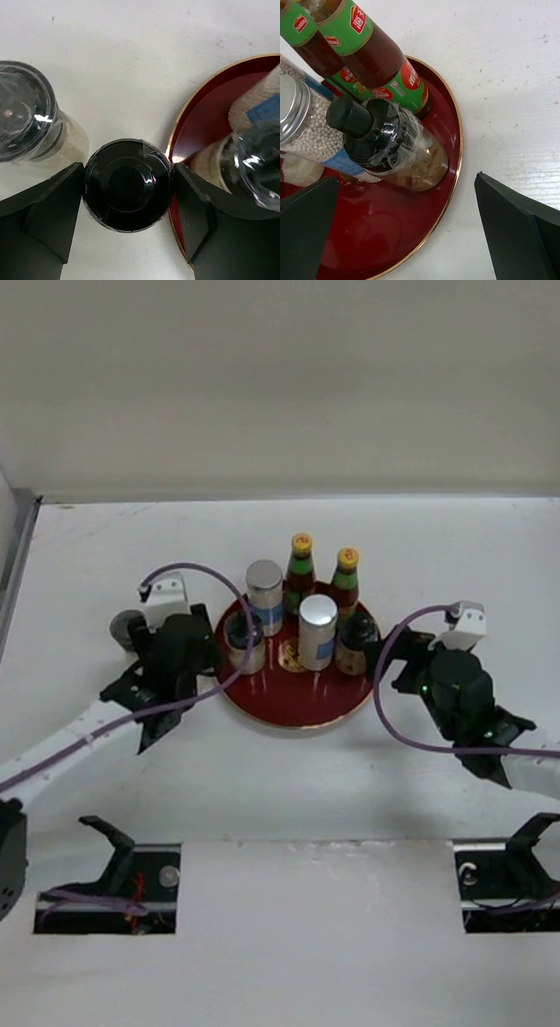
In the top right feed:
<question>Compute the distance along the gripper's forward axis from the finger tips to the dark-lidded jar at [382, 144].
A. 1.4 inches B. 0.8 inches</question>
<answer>A. 1.4 inches</answer>
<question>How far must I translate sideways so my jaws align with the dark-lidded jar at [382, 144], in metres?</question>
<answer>Left 0.018 metres.</answer>
